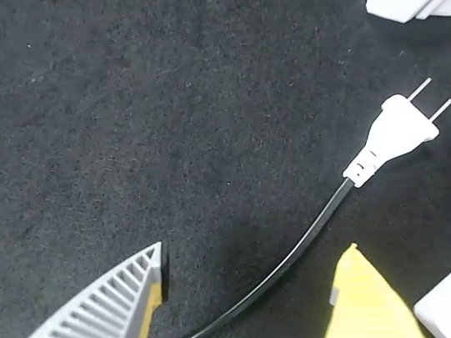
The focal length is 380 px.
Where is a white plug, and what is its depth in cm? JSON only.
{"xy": [402, 127], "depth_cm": 15.6}
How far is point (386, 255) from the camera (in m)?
0.163
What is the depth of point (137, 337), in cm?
9.6
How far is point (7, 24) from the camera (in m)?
0.181
